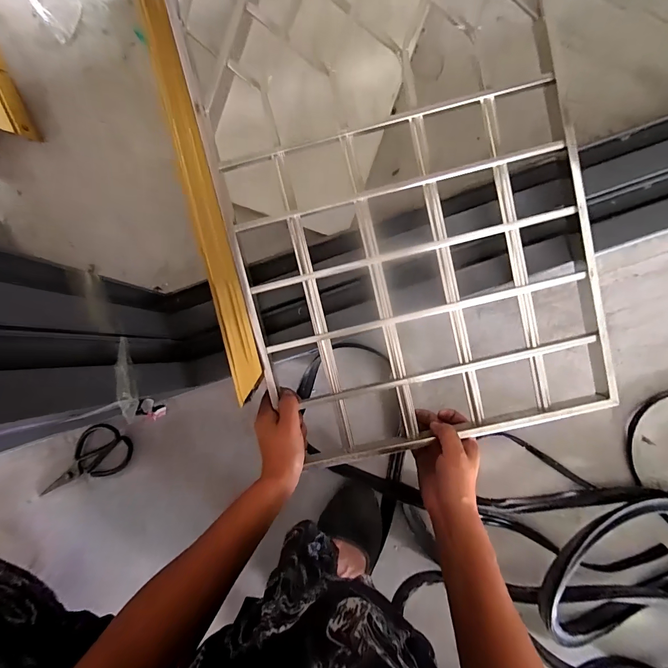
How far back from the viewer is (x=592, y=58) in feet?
1.560

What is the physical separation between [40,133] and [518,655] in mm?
895

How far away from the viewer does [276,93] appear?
490mm

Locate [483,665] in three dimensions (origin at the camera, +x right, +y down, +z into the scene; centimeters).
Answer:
(14.2, 31.2, 34.6)

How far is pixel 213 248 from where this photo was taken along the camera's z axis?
432 millimetres

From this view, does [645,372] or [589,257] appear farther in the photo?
[645,372]

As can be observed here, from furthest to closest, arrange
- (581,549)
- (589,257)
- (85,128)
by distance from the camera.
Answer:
(85,128)
(581,549)
(589,257)

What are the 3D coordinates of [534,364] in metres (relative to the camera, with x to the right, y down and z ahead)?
(0.252, 0.038, 0.448)

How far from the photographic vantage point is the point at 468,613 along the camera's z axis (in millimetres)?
366

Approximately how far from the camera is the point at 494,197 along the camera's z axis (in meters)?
0.428

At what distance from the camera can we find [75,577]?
0.563m

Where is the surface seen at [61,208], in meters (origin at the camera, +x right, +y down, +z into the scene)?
(-0.428, -0.198, 0.545)

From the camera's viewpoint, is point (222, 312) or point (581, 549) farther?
point (581, 549)

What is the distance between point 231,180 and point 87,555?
61.8cm

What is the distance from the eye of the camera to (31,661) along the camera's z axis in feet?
0.975

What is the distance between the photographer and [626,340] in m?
0.511

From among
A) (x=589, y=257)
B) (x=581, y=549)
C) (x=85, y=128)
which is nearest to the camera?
(x=589, y=257)

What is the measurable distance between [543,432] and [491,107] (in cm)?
44.9

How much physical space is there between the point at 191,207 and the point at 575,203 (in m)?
0.453

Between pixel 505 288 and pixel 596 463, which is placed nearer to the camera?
pixel 505 288

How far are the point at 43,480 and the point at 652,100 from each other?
107.2 cm

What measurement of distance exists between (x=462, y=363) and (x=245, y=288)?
0.940ft

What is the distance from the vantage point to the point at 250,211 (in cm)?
50.7
